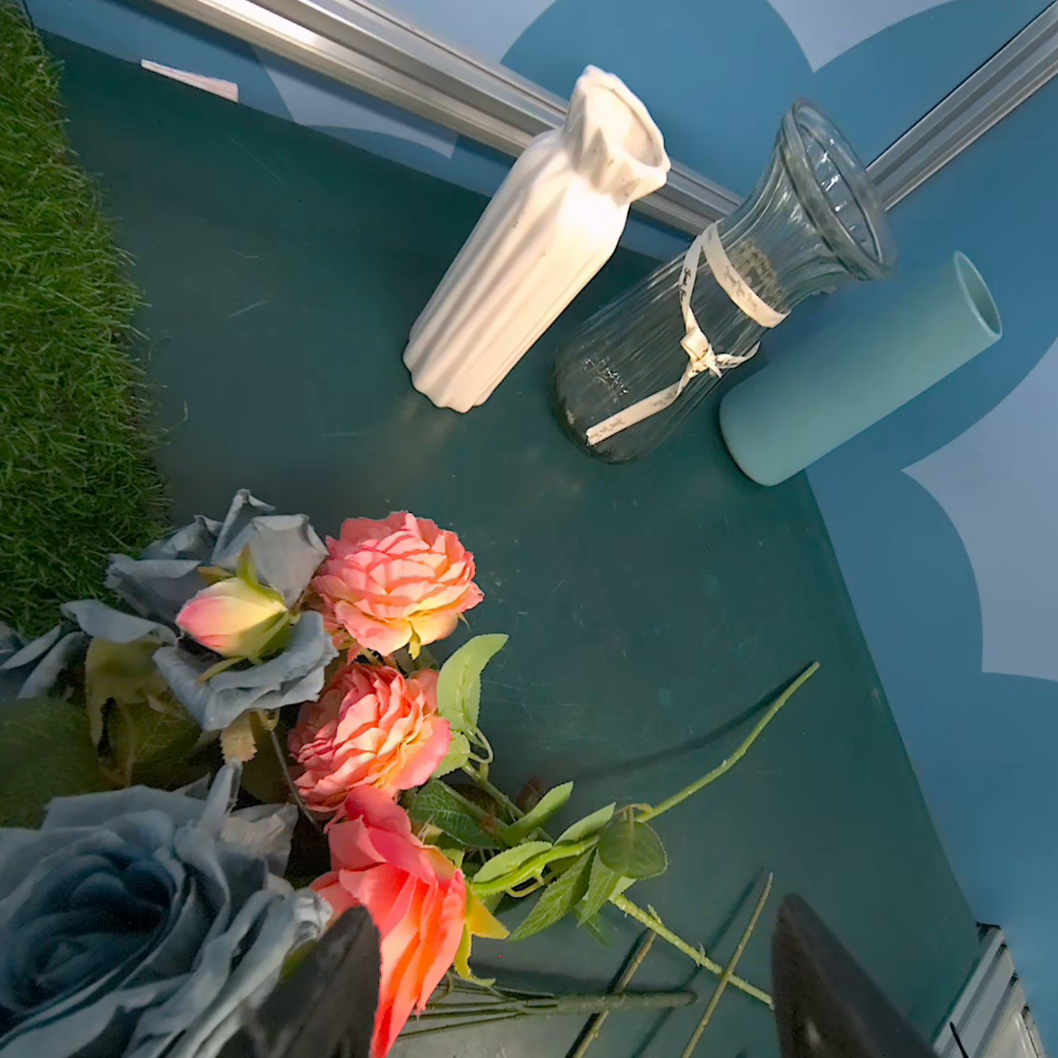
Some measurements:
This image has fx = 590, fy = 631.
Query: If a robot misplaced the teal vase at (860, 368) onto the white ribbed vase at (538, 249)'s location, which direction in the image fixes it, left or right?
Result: Right.
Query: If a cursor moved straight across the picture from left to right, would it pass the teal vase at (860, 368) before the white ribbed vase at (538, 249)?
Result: No.
